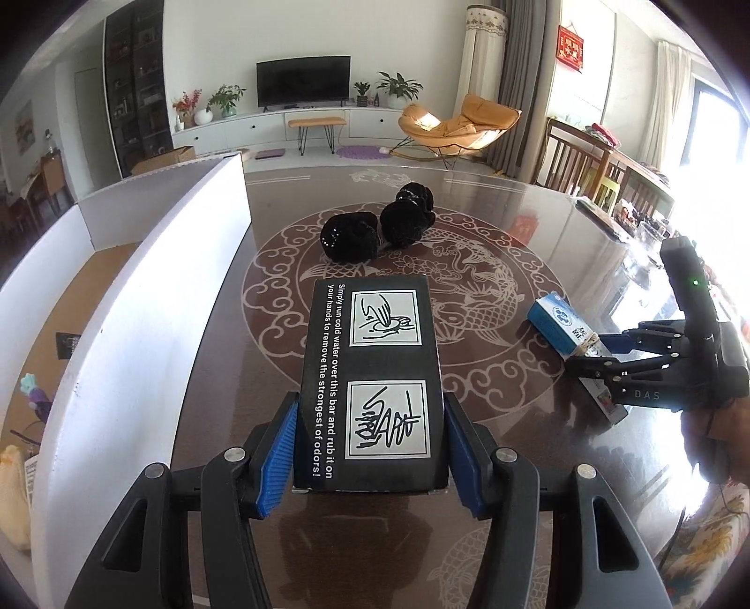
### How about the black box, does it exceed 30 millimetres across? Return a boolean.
true

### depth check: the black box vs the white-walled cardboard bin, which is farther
the white-walled cardboard bin

